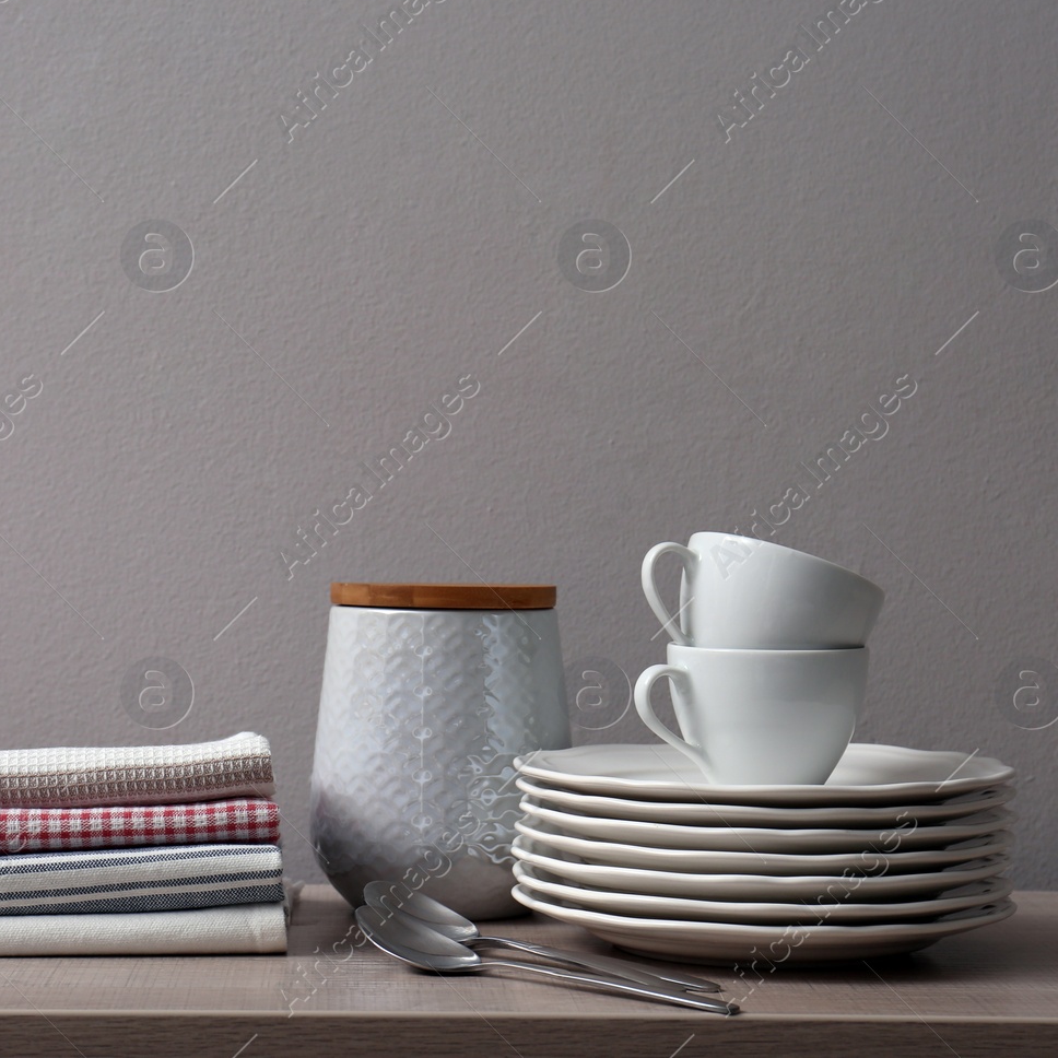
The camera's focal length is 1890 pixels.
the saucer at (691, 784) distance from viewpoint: 754 millimeters
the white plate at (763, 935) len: 192 millimeters
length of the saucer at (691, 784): 209 millimeters
